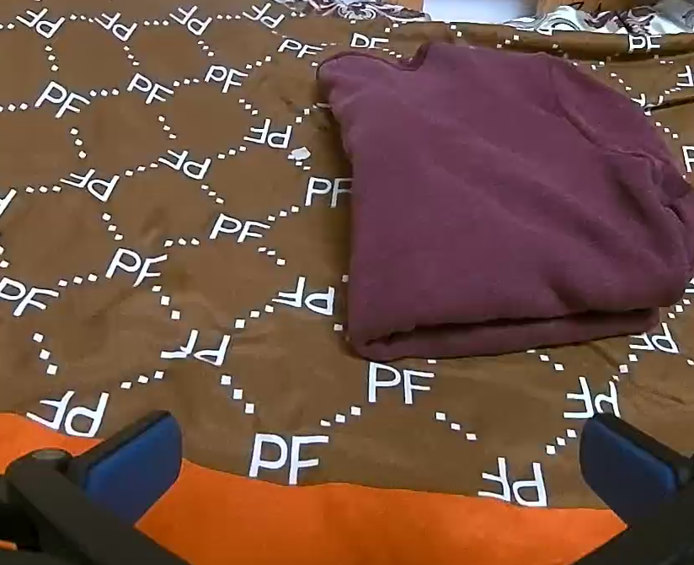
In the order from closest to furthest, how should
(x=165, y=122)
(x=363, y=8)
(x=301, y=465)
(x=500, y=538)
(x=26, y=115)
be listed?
(x=500, y=538) < (x=301, y=465) < (x=26, y=115) < (x=165, y=122) < (x=363, y=8)

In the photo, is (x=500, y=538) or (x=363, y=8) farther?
(x=363, y=8)

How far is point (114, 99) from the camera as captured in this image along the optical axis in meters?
0.40

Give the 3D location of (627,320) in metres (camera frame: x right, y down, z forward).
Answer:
(0.154, 0.022, 0.319)

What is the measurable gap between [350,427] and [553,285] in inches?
4.80

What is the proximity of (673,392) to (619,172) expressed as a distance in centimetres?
12.7

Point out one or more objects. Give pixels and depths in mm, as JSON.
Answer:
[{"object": "brown bedspread", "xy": [39, 152], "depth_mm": 350}]

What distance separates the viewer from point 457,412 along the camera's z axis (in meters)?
0.28

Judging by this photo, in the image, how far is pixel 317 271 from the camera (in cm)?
35.4

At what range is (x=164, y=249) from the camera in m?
0.34

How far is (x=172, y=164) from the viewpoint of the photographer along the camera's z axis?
1.315 ft

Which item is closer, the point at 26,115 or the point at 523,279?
the point at 523,279

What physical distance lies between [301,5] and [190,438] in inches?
18.26

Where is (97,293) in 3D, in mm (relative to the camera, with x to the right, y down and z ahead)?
(-130, 6, 305)

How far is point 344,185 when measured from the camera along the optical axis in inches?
16.39

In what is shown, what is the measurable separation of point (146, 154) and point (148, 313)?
0.454ft

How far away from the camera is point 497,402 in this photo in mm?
290

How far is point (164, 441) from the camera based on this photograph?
0.13 m
